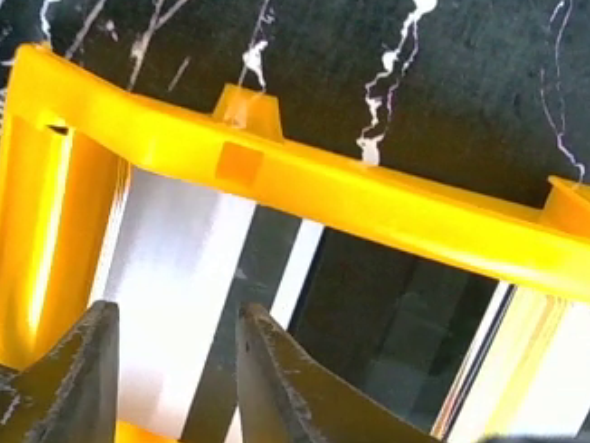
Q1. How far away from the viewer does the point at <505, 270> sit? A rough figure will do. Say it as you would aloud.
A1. One hundred twenty-five millimetres.

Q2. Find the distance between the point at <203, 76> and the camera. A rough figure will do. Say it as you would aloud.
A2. One hundred ninety-one millimetres.

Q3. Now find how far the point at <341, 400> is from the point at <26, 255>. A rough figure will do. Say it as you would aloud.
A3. Ninety-six millimetres.

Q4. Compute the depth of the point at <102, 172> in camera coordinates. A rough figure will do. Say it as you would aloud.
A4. One hundred sixty-five millimetres.

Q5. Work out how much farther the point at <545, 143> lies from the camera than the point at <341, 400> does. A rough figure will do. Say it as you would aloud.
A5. One hundred six millimetres.

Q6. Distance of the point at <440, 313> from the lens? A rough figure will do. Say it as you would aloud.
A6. Two hundred thirteen millimetres.

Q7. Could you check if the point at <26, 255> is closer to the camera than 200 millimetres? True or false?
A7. True.

